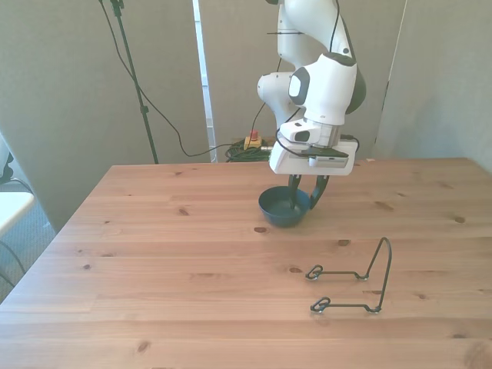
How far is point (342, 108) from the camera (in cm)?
60.0
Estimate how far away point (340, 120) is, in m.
0.611
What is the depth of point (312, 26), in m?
0.733
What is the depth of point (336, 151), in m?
0.668
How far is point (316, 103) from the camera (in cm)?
60.3
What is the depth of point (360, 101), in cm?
68.7
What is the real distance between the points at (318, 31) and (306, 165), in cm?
34.5
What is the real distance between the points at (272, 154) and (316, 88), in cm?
16.4
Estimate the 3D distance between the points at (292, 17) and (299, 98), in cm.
23.9
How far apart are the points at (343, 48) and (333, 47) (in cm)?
3.3
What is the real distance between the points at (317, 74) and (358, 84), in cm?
14.1
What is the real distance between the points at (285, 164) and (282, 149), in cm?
3.9
